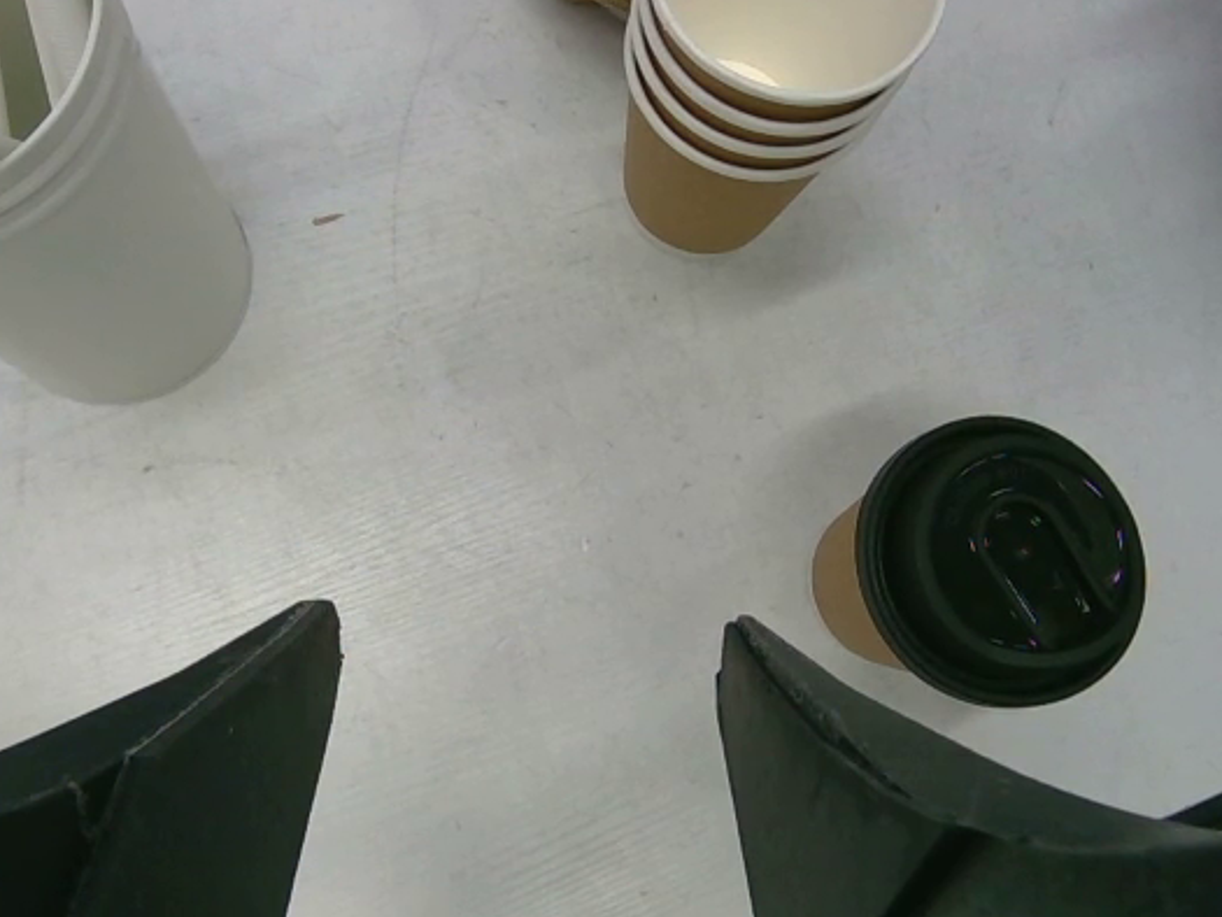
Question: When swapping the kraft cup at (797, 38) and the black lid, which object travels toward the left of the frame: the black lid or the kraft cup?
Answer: the black lid

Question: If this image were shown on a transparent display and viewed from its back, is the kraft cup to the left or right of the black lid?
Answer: right

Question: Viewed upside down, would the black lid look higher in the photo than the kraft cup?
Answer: yes

